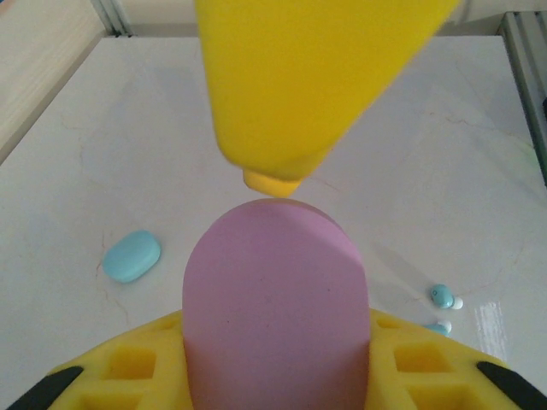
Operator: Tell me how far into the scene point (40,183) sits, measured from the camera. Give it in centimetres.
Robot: roughly 45.4 cm
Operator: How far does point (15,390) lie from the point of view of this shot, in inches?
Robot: roughly 12.2 in
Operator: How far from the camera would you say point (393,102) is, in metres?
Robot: roughly 0.458 m
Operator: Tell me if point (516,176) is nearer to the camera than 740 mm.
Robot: yes
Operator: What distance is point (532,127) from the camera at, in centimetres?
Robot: roughly 41.1 cm
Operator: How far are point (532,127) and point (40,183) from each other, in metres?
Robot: roughly 0.642 m
